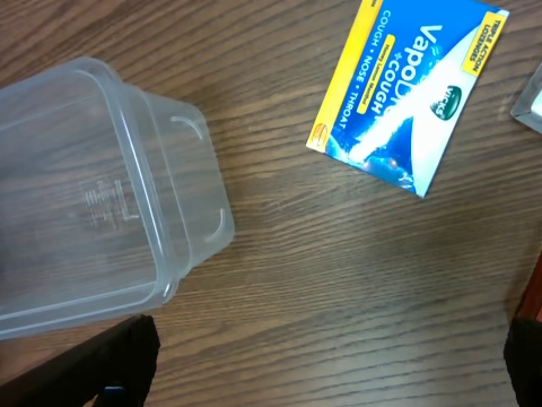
Q1. how far forward must the claw go to be level with the lozenge box at (421, 41)
A. 59.9 in
B. 13.1 in
C. 6.1 in
D. 28.0 in
A1. C

Q2. In the wrist camera image, what side-to-side and up-down translation aligns the tool tip with the lozenge box at (421, 41)?
A. 2.1 in to the right / 2.7 in down
B. 2.1 in to the left / 2.7 in down
C. 2.1 in to the left / 2.7 in up
D. 2.1 in to the right / 2.7 in up
A2. D

